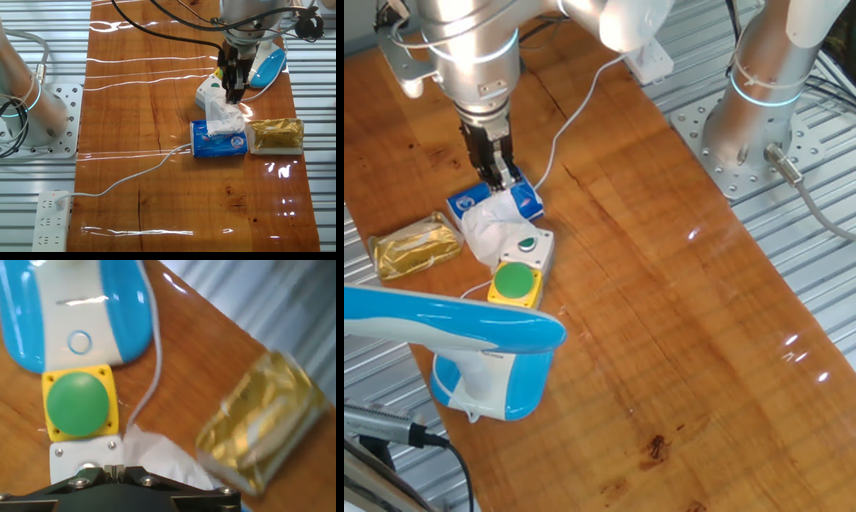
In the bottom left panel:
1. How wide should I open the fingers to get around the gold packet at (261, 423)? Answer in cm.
Approximately 9.3cm.
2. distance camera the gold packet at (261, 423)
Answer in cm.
Approximately 37.9cm.
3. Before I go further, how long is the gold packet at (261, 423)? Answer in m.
Approximately 0.149m.
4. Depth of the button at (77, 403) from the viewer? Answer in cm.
Approximately 34.0cm.
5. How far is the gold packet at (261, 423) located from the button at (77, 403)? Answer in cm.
Approximately 19.6cm.
